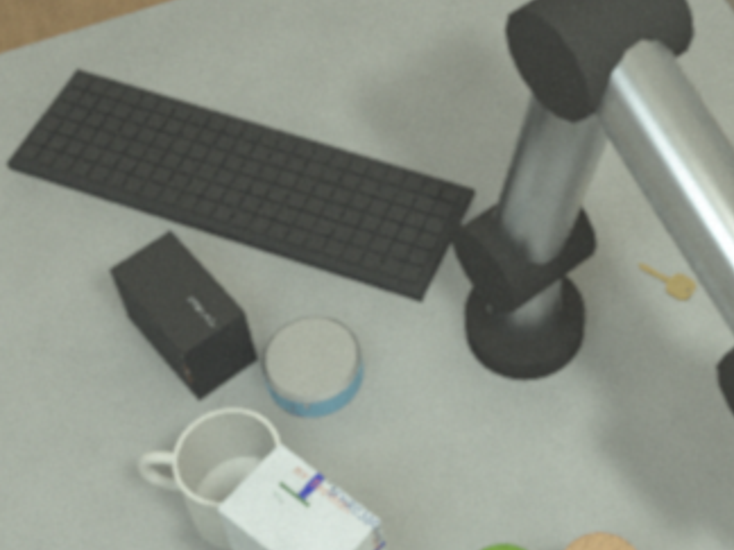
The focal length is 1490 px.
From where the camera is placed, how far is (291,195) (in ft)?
4.66

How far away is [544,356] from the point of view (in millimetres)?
1278

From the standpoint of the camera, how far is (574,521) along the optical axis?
1.23 metres

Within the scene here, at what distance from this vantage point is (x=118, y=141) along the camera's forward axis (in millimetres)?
1475

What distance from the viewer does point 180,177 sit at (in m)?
1.44

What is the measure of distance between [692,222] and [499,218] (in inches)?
11.76

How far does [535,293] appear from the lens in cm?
120.3

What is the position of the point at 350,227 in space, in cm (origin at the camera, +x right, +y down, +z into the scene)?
(-1.5, -4.4, 139.3)

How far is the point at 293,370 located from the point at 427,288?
0.491 feet

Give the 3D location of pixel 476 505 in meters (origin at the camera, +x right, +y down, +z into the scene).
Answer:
(0.091, 0.190, 1.246)

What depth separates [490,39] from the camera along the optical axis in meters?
1.53

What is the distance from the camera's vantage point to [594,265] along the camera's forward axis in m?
1.37

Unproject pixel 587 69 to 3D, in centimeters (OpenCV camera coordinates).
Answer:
(13.1, -12.3, 87.8)

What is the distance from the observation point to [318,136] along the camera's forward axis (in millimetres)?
1479

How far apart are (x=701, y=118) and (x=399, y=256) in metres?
0.52
